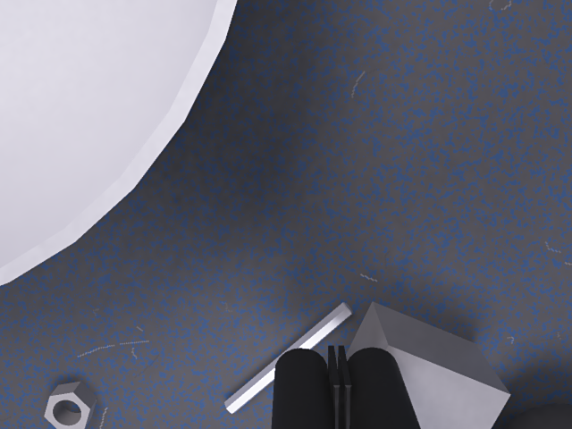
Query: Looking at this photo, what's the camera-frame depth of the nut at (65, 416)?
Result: Close to 17.4 centimetres.
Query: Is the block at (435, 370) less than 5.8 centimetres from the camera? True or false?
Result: false
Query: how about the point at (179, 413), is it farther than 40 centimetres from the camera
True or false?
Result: false
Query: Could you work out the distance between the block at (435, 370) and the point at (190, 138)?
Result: The distance is about 9.0 centimetres.
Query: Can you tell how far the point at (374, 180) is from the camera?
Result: 15.9 centimetres from the camera.
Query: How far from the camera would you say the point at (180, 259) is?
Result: It's about 16.5 centimetres away.
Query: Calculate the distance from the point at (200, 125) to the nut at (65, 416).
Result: I'd say 10.1 centimetres.
